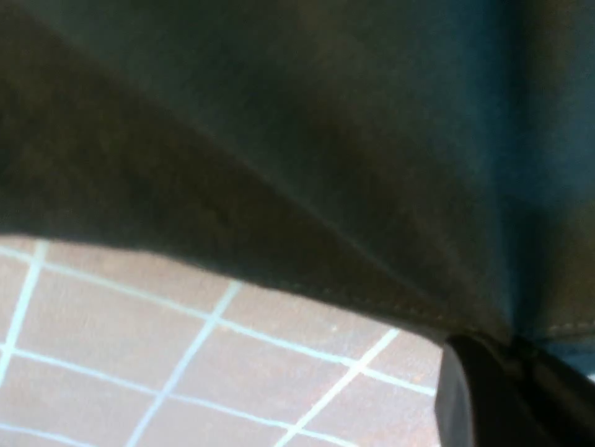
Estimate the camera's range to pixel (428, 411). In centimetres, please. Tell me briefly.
Depth: 17.4 cm.
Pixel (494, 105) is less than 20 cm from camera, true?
yes
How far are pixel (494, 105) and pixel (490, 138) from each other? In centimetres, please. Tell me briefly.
Roughly 0.6 cm in a straight line.
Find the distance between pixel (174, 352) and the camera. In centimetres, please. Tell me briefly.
Pixel (174, 352) sits about 15.5 cm away.
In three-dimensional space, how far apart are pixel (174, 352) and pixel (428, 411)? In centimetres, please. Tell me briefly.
Looks like 8.0 cm.
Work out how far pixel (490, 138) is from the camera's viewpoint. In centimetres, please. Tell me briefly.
It's about 10.7 cm away.
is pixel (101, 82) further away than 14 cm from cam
no
